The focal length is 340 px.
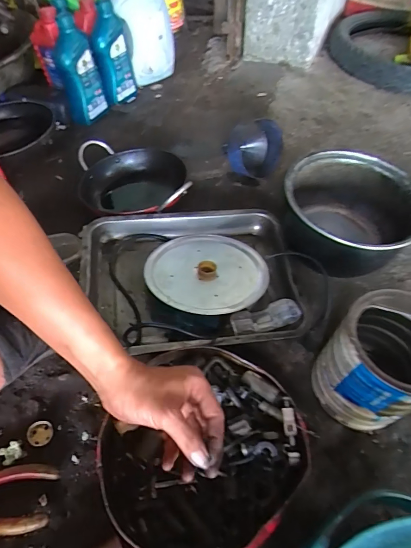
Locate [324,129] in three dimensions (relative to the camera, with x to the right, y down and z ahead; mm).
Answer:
(307, -371, 882)

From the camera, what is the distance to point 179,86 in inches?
41.61

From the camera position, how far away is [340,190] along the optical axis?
2.280 ft

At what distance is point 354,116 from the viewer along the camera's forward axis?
92.9 centimetres

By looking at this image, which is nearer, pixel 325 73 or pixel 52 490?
pixel 52 490

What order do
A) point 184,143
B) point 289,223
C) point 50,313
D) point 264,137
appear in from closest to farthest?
point 50,313 → point 289,223 → point 264,137 → point 184,143

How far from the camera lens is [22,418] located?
1.617ft

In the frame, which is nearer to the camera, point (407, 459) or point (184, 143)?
point (407, 459)

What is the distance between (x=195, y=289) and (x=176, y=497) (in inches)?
11.10

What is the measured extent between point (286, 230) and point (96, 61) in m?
0.68

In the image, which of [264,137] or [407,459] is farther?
[264,137]

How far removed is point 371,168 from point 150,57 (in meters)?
0.79

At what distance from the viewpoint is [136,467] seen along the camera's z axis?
44.2 centimetres

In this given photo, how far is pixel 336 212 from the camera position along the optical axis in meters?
0.71

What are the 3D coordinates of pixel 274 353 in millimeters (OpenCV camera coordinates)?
(111, 128, 550)

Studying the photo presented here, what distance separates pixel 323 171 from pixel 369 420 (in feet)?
1.45

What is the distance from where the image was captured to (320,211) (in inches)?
27.82

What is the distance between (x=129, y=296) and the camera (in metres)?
0.58

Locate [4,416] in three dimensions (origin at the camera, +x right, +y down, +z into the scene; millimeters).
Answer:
(-288, 205, 492)

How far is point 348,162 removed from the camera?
0.64m

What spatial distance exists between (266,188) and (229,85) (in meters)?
0.43

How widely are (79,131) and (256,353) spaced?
788 millimetres

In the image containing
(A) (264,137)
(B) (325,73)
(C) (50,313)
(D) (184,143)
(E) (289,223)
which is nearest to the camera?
(C) (50,313)
